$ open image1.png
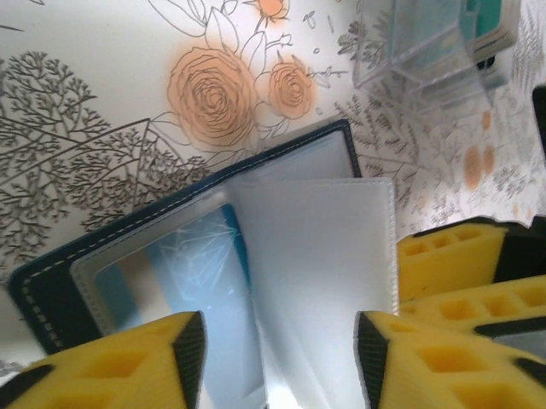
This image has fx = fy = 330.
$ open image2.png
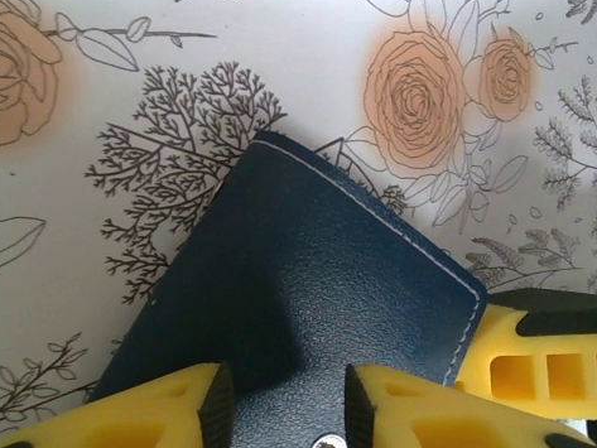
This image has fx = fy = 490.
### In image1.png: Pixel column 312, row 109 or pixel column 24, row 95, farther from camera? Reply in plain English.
Pixel column 312, row 109.

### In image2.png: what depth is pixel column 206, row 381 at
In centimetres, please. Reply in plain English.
I'd estimate 8.1 centimeters.

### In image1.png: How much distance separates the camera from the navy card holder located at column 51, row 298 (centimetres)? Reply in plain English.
It's roughly 9.8 centimeters from the lens.

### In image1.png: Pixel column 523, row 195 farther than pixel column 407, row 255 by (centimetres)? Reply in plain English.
The gap is 24.0 centimeters.

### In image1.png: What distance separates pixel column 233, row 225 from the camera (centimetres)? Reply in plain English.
About 13.6 centimeters.

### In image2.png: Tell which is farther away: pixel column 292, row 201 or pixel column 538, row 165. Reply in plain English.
Farther: pixel column 538, row 165

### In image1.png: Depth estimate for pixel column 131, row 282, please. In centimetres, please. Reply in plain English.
It's roughly 11.2 centimeters from the lens.

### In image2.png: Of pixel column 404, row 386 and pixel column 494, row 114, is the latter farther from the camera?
Yes.

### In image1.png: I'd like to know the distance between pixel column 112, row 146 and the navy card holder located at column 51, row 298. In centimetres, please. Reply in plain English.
Just about 5.0 centimeters.

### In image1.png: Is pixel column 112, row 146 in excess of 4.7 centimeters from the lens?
Yes.

